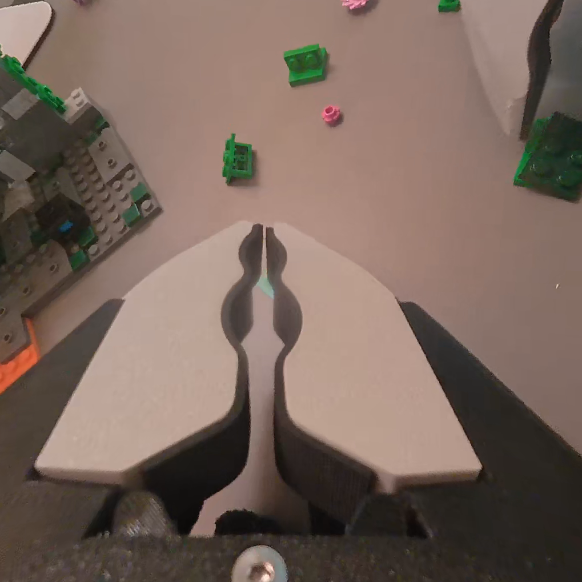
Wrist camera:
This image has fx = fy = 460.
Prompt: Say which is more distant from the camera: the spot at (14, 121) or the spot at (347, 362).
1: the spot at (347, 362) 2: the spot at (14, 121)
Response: 2: the spot at (14, 121)

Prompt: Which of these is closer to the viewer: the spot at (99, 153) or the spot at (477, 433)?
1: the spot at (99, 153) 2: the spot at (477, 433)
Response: 2: the spot at (477, 433)

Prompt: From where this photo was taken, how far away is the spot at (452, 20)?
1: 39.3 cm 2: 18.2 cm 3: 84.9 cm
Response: 2: 18.2 cm

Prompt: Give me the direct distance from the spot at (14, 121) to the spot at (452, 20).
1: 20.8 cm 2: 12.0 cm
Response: 1: 20.8 cm

